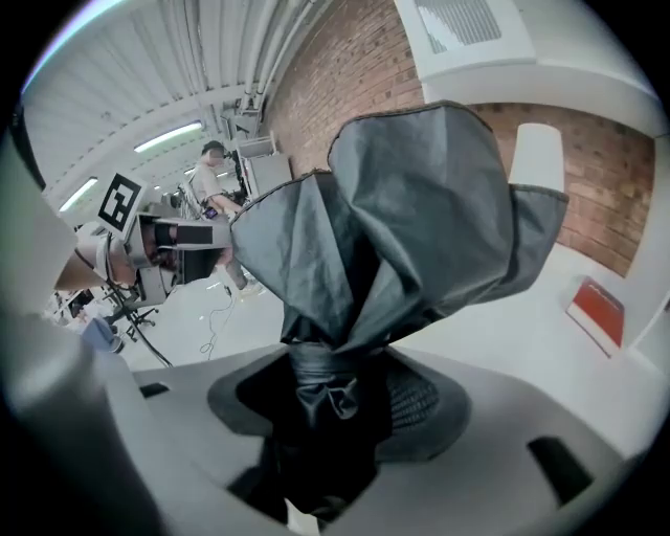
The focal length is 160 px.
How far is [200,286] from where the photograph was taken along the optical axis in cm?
219.6

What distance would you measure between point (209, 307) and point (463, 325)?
247.6 centimetres

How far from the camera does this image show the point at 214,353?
3.841 ft

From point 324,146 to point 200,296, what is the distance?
261.2 centimetres

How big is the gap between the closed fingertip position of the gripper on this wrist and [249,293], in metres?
2.072

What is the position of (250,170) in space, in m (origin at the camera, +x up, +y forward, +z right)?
(1.310, 1.733, -1.158)

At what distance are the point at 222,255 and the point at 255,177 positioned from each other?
2.164m

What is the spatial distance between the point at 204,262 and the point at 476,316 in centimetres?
48.4

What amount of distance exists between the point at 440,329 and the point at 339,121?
55.15 inches

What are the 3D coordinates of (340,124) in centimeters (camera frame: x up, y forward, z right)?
(108.1, 93.4, 1.6)

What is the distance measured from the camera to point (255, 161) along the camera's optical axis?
5.538 feet

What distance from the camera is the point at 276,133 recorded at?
6.609 ft

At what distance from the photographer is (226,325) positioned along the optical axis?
1.462 metres

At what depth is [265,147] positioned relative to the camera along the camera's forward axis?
86.90 inches

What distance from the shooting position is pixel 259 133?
2.764 m

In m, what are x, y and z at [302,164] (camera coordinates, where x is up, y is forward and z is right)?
(1.307, 1.746, -0.457)

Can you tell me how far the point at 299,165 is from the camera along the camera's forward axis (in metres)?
1.801

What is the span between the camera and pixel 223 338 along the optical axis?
4.316 feet

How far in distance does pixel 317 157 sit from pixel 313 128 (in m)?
0.295
